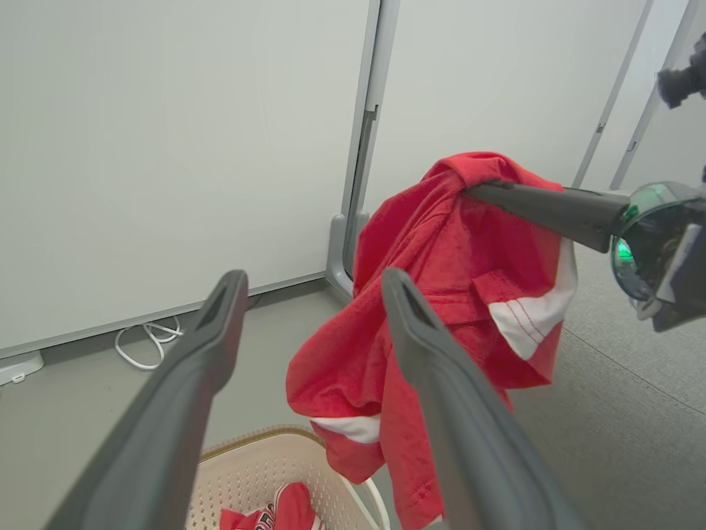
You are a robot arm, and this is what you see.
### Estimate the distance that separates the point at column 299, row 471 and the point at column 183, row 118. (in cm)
About 59.2 centimetres, straight-line.

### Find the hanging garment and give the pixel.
column 444, row 294

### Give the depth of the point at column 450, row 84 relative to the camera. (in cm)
That's 89.8 centimetres.

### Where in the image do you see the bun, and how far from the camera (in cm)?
I can't spot any bun.

